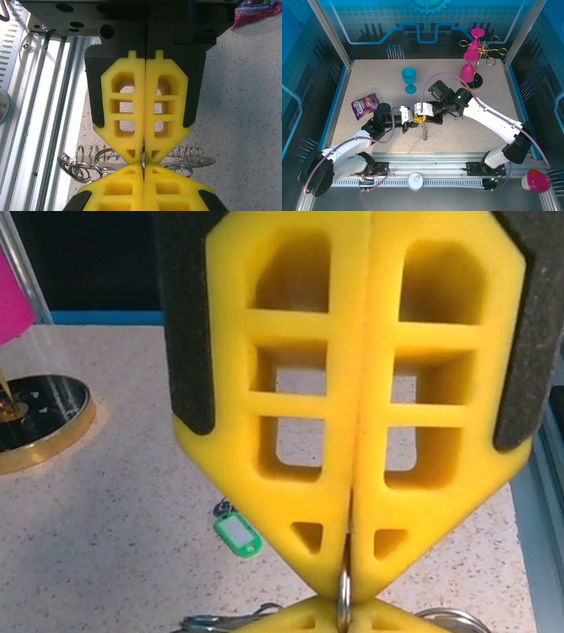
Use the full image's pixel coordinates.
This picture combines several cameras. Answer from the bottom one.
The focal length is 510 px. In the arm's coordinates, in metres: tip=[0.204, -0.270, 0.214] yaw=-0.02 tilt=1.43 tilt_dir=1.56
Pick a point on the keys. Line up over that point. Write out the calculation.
Keys: at (236, 534)
Where the gripper would land: (342, 627)
Offset right in the image ≈ -0.093 m
Offset up in the image ≈ 0.216 m
Image right, in the arm's axes = (cos(yaw), sin(yaw)) = (cos(-0.02), sin(-0.02)) = (1.000, -0.020)
Image up, in the arm's axes = (-sin(yaw), cos(yaw)) = (0.020, 1.000)
Move = offset right · image right + offset up · image up = -0.093 · (1.000, -0.020) + 0.216 · (0.020, 1.000) = (-0.089, 0.218) m
Target = tip + move = (0.204, -0.270) + (-0.089, 0.218) = (0.115, -0.052) m
Distance to move = √((-0.089)² + 0.218²) = 0.235 m
Lined up to begin with (within 0.02 m)? 0.235 ≥ 0.02, so no
